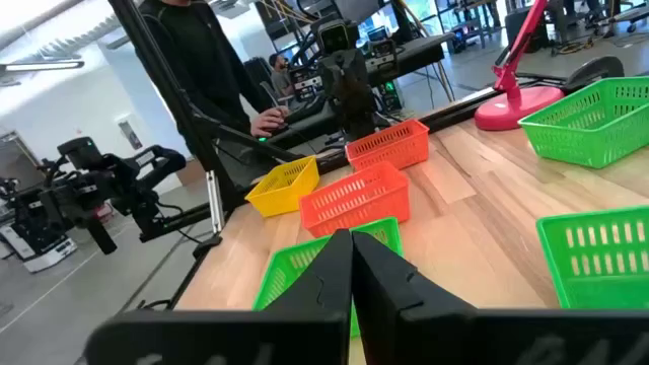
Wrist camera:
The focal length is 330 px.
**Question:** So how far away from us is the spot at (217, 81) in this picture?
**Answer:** Roughly 104.0cm

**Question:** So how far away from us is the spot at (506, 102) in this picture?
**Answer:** Roughly 63.6cm

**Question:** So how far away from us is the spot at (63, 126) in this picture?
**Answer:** Roughly 417.5cm

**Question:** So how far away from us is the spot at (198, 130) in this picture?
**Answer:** Roughly 74.5cm

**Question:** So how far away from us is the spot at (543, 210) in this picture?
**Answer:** Roughly 36.7cm

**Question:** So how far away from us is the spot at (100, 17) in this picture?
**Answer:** Roughly 382.8cm

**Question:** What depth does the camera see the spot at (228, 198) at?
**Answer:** Roughly 81.4cm

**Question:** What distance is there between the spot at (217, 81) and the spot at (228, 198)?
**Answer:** Roughly 43.5cm

